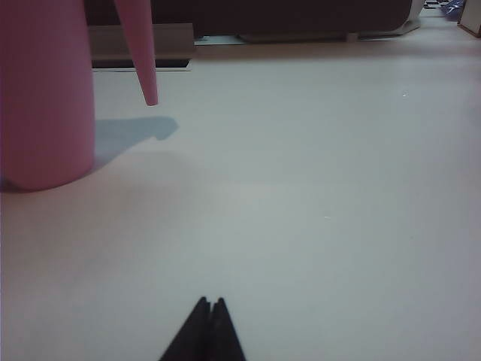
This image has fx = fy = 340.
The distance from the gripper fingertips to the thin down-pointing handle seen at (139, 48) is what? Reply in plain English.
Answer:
Distance from the fingertips to the thin down-pointing handle seen at (139, 48): 28.0 centimetres.
